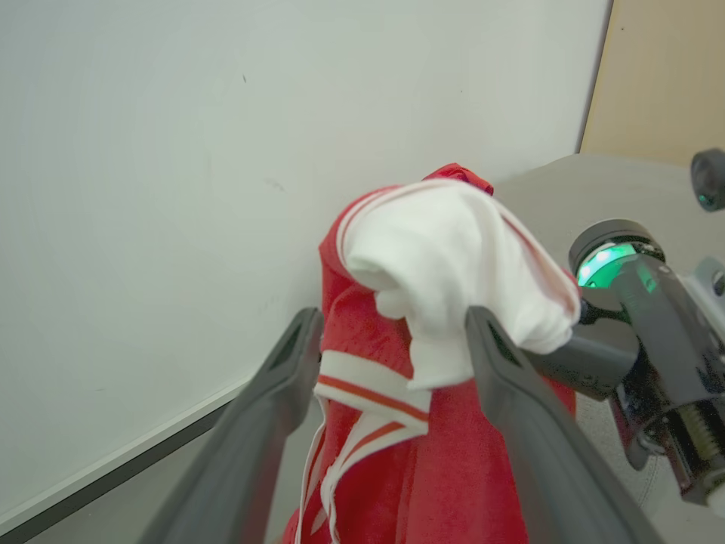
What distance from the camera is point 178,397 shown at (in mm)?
659

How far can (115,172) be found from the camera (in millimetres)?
497

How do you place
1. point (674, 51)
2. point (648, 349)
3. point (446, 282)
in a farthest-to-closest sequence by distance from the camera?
point (674, 51) → point (648, 349) → point (446, 282)

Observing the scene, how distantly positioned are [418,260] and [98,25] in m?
0.539

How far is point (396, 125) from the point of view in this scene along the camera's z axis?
2.598 feet

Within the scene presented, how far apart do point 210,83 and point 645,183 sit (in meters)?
1.006

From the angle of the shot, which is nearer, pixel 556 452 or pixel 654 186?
pixel 556 452

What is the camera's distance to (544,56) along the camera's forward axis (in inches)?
43.21

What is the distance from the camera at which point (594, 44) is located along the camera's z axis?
4.279ft

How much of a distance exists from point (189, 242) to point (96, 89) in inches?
8.83

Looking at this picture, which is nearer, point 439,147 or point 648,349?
point 648,349

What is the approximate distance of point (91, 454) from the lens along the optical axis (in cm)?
58.5

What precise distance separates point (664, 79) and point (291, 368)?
1.463 meters

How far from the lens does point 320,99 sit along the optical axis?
0.659 metres

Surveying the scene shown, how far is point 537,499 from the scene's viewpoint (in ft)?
0.198

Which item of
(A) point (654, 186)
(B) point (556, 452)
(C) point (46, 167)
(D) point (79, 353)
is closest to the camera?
(B) point (556, 452)

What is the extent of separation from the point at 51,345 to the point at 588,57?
1721mm

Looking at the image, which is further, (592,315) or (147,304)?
(147,304)

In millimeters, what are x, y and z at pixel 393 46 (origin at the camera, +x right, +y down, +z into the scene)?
(61, -436, 722)

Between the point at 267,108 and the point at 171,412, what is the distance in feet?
1.800

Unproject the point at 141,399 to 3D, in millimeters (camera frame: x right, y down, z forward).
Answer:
(-365, 211, 614)

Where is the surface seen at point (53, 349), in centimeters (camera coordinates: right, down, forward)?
(-42.2, 10.6, 50.9)

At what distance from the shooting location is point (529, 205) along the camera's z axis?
83.6 centimetres
